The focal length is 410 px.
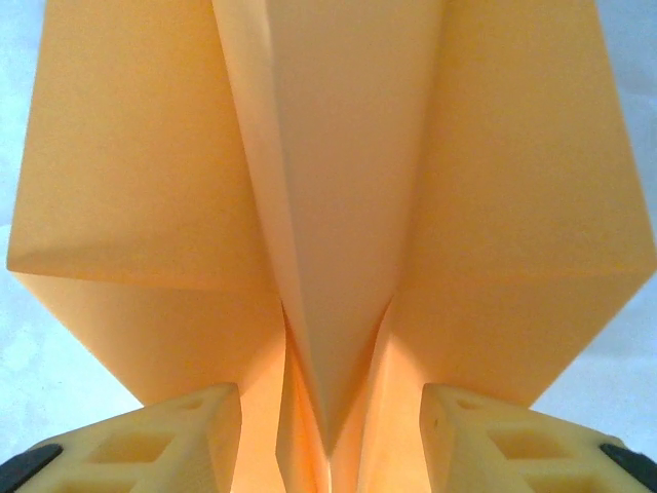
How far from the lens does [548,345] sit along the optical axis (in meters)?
0.077

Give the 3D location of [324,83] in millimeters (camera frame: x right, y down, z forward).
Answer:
(-1, -30, 73)

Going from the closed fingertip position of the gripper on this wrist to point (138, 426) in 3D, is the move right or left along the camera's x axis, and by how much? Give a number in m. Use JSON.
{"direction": "left", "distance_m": 0.034}

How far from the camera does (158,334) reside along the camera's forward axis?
77mm

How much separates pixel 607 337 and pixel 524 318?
0.156ft

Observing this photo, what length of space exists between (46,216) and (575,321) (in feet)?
0.321

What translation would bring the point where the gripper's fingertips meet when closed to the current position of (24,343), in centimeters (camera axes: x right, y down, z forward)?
(-9.1, -0.8, 2.5)

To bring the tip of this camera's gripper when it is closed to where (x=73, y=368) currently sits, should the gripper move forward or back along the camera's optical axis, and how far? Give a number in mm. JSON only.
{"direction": "forward", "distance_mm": 25}

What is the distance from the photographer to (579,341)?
3.06 inches

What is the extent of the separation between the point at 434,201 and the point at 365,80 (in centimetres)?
2.7

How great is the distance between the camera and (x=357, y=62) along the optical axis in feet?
0.244

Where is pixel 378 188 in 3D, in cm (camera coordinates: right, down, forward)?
(1.0, -1.2, 7.9)

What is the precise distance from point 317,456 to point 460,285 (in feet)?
0.161

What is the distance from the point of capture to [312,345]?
0.079 m

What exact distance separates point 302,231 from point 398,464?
0.060 meters

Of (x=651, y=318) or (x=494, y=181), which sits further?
(x=651, y=318)

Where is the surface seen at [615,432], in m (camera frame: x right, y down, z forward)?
(0.079, 0.050, 0.110)

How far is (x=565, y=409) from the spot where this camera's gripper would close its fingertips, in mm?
67

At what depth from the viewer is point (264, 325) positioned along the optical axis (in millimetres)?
80

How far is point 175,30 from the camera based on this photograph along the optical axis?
76 millimetres

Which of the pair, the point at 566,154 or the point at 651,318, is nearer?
the point at 566,154

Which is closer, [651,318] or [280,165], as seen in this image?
[280,165]

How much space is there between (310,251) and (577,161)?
5.2cm

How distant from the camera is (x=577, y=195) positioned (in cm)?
7.3

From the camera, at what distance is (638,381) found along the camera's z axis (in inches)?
4.20
